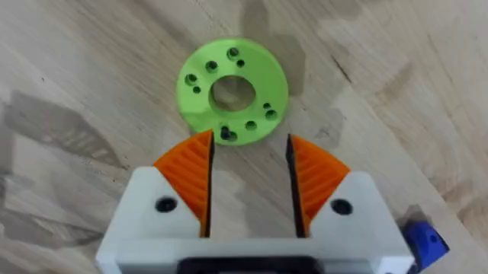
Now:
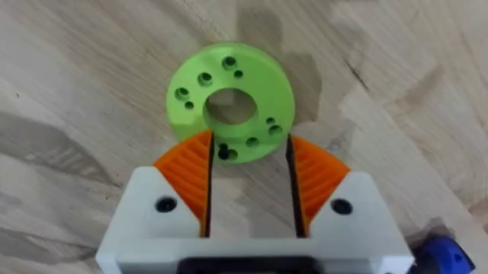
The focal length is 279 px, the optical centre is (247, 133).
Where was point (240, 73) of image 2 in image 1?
[242, 62]
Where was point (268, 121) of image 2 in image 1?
[264, 106]
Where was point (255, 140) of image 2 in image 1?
[253, 123]
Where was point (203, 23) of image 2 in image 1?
[211, 20]
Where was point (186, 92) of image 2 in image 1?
[194, 78]
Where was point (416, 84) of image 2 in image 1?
[392, 79]
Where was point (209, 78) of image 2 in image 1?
[215, 65]
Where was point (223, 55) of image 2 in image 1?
[227, 46]
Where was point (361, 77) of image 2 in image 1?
[345, 71]
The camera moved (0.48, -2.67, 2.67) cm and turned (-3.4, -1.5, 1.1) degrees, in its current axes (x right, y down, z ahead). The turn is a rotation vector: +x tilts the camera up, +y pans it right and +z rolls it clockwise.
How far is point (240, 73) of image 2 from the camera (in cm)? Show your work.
In image 1: (242, 62)
Lens distortion: small
Corrected for the turn = (242, 62) rotated by (3.4, 1.5, -1.1) degrees = (248, 44)
Shift in y = 44 - 73 = -29 px
Pixels from centre = 44 - 133 = -89 px
Depth = (focal length * move down - pixels from centre * move ahead) / shift = (279 * (-2.67) - (-89) * 2.67) / (-29) = (-744.93 - (-237.63)) / (-29) = -507.3 / (-29) = 17.5 cm
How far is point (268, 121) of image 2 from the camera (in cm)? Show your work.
In image 1: (264, 106)
Lens distortion: small
Corrected for the turn = (264, 106) rotated by (3.4, 1.5, -1.1) degrees = (271, 89)
Shift in y = 89 - 121 = -32 px
Pixels from centre = 89 - 133 = -44 px
Depth = (focal length * move down - pixels from centre * move ahead) / shift = (279 * (-2.67) - (-44) * 2.67) / (-32) = (-744.93 - (-117.48)) / (-32) = -627.45 / (-32) = 19.6 cm
